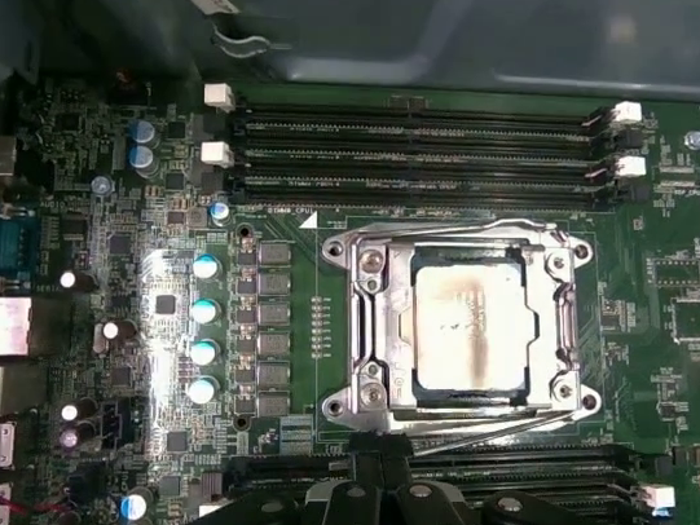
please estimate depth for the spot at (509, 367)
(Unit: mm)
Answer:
182
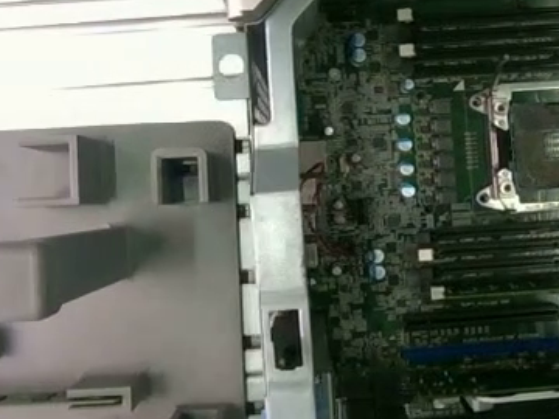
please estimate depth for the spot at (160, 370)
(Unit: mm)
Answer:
379
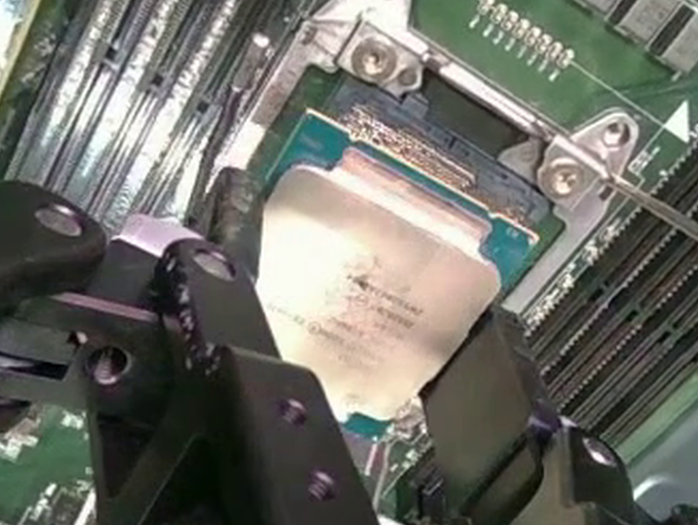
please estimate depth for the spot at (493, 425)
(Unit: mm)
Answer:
134
